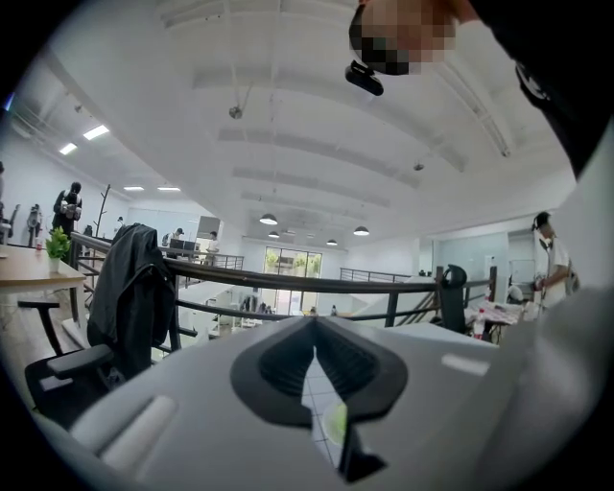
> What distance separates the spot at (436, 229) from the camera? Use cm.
Somewhere near 324.8 centimetres.
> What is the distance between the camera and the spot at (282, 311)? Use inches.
Around 241.0 inches.
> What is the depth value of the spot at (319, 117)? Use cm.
Roughly 210.7 centimetres.
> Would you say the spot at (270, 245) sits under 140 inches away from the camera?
no
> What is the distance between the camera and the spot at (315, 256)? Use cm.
I'd say 654.4 centimetres.
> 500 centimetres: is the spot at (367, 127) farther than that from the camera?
no
